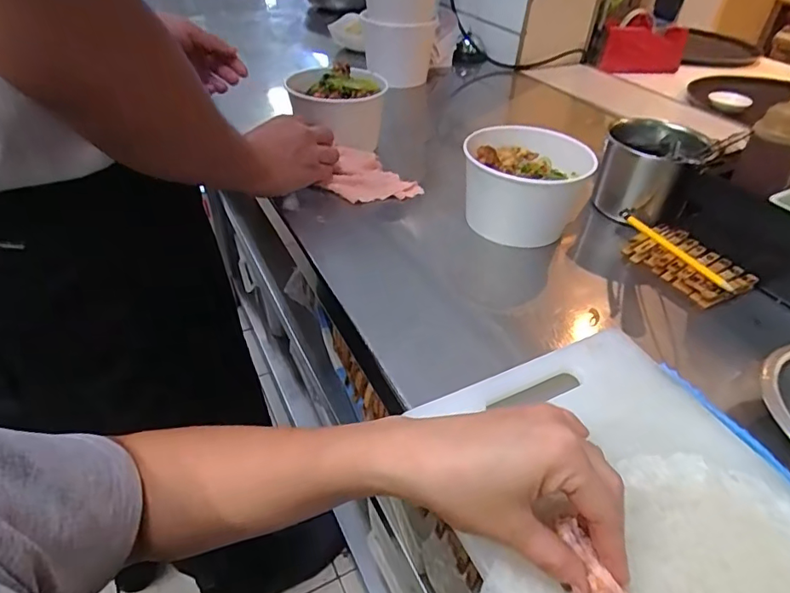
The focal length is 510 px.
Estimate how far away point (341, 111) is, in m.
0.654
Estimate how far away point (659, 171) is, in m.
0.528
